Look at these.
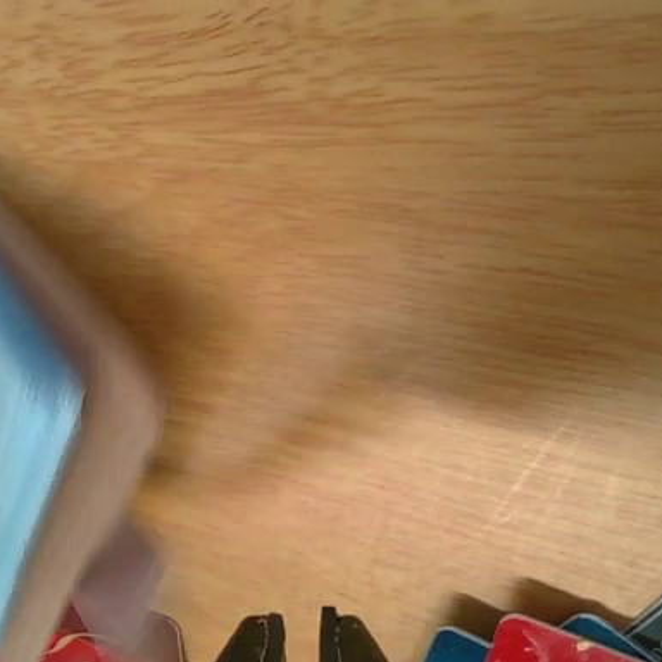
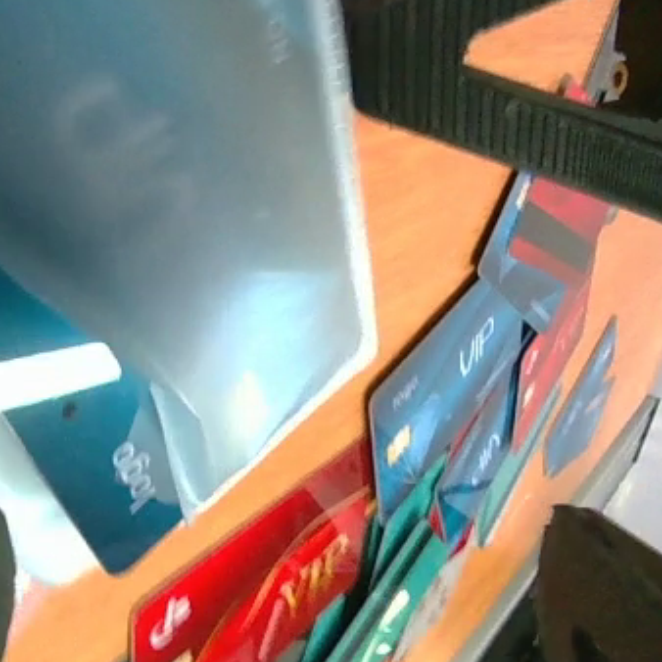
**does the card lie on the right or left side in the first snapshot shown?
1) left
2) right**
2

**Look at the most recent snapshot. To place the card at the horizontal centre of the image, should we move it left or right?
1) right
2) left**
1

